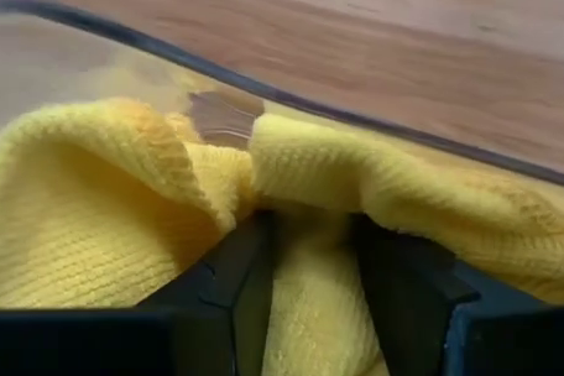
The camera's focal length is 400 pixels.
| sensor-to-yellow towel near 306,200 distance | 11 centimetres |
